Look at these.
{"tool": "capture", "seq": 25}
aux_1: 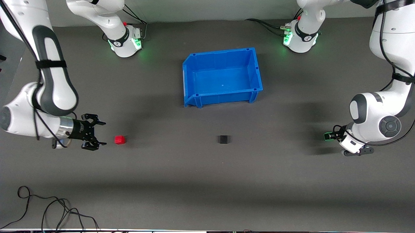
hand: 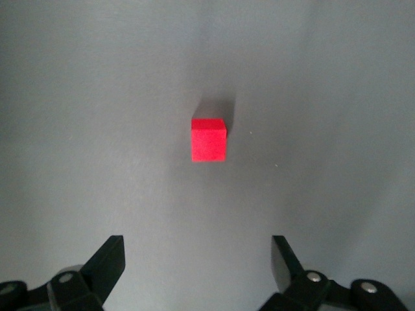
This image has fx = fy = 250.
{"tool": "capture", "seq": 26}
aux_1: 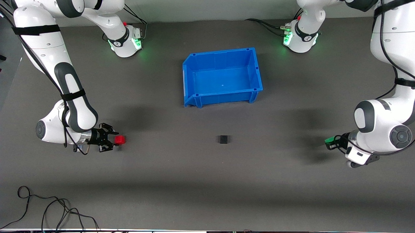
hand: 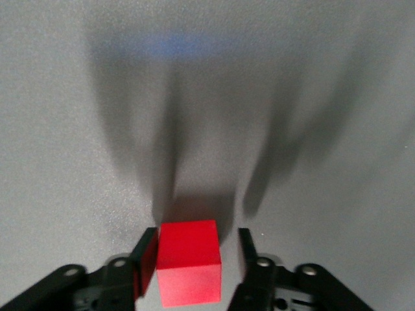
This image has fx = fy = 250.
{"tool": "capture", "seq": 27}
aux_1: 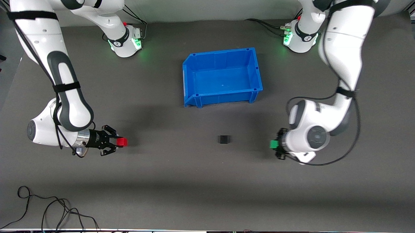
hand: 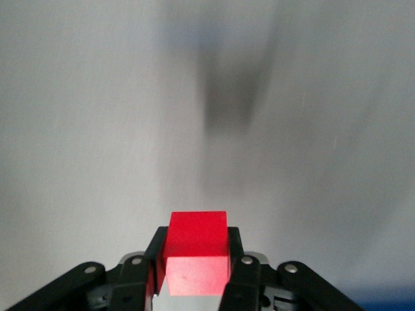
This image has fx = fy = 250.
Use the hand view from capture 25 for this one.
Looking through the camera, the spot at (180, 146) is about 294 millimetres away.
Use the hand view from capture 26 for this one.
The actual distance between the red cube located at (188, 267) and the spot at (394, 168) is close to 141 millimetres.
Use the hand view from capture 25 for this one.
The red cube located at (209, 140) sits 252 millimetres from the camera.
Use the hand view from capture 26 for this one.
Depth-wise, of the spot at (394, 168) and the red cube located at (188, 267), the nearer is the red cube located at (188, 267).
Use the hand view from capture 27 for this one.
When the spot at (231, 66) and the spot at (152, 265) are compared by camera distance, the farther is the spot at (231, 66).
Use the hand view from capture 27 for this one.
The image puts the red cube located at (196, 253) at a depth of 131 millimetres.
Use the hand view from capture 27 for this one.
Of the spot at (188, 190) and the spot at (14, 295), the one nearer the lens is the spot at (188, 190).
